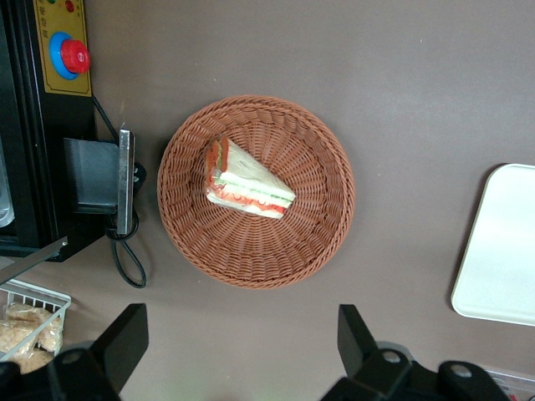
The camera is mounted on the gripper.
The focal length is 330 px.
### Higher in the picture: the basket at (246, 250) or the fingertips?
The basket at (246, 250).

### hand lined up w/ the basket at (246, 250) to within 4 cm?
No.

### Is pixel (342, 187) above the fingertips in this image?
Yes.

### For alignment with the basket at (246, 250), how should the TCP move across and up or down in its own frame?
Left: 2.5 cm, then down: 8.6 cm.

